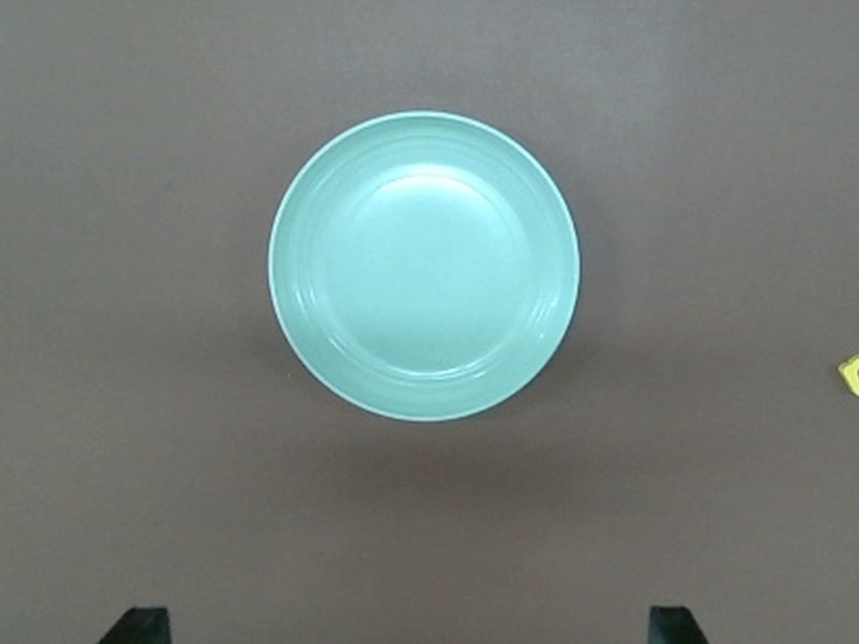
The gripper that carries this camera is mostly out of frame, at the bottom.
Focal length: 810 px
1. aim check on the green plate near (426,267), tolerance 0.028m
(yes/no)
no
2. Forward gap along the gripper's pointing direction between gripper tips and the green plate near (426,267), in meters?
Around 0.375m to go.
